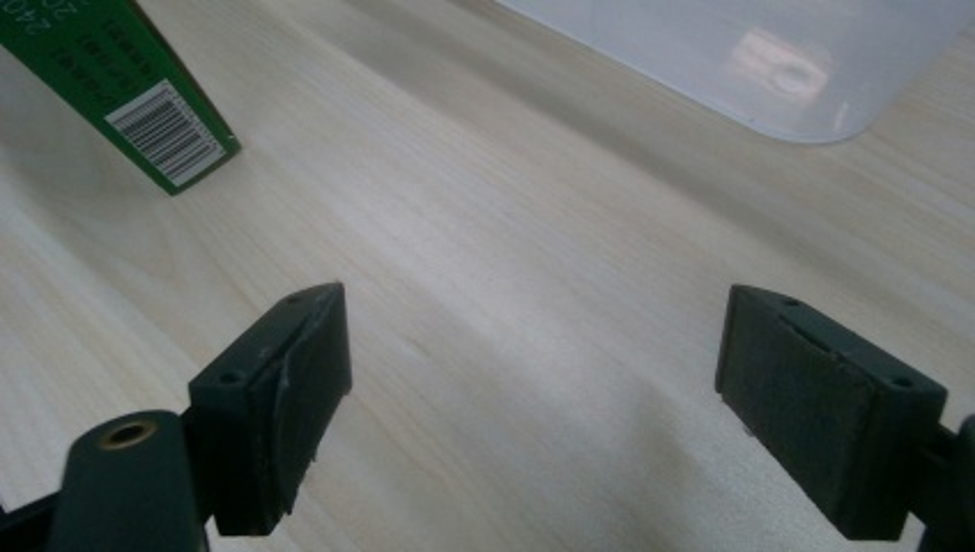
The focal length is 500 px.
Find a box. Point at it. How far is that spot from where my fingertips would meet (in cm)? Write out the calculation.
Where the fingertips would meet: pixel (526, 304), depth ≈ 11.2 cm
Box: pixel (90, 44), depth ≈ 11.9 cm
Ahead = object depth - fingertip depth = 11.9 - 11.2 = 0.7 cm
Right of the fingertips ≈ -10.4 cm
Down from the fingertips ≈ -6.2 cm
Distance = √(ahead² + right² + down²) = √(0.7² + (-10.4)² + (-6.2)²) = 12.1 cm
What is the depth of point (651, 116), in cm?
16.6
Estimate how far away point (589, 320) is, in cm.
13.5
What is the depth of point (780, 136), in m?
0.160
